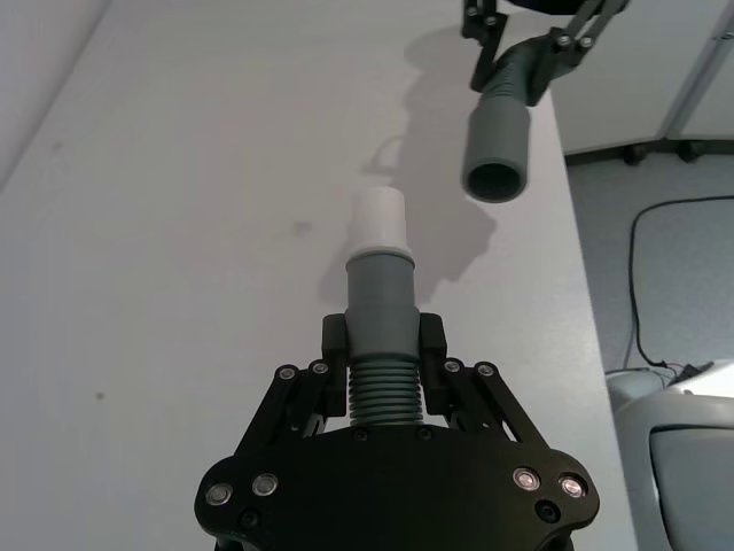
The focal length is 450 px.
Where along the depth axis is the spot at (x=418, y=219), counting from the camera? Tell me briefly.
32.2 cm or so.
Tell me the distance from the viewpoint to the spot at (x=59, y=55). Tell me briefly.
About 47.0 cm from the camera.
Tell me the distance from the viewpoint to the spot at (x=679, y=258). Tell me briefly.
Roughly 119.8 cm.
Does the gap between the lens and the spot at (x=640, y=381) exceed 150 cm?
no
what is distance of the spot at (x=640, y=232) to the camera
Tell me briefly.
Around 124.6 cm.
Could you estimate how far the spot at (x=71, y=467) is from the camera? Answer in a sentence.
Its depth is about 26.9 cm.
